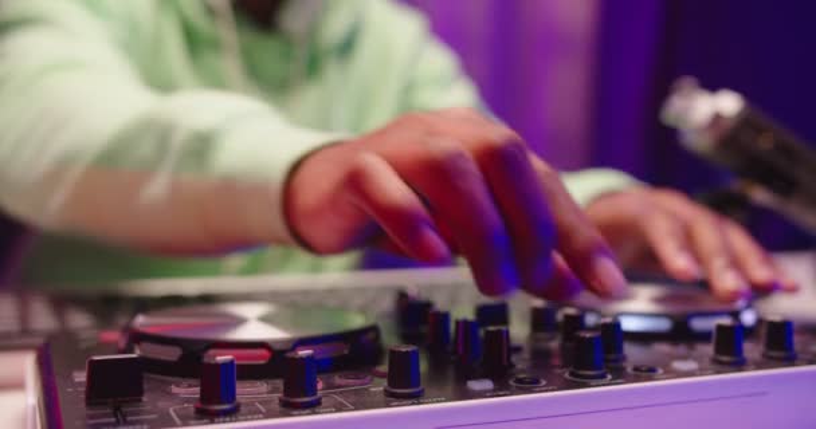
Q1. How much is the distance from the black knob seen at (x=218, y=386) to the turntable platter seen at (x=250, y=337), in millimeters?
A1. 81 mm.

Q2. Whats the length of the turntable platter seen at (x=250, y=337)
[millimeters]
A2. 118 mm.

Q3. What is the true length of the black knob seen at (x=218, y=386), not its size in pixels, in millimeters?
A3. 23 mm.

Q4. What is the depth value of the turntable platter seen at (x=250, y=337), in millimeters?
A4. 558 mm.

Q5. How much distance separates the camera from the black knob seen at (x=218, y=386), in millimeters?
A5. 478 mm.

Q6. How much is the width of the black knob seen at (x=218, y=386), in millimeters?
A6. 13 mm.

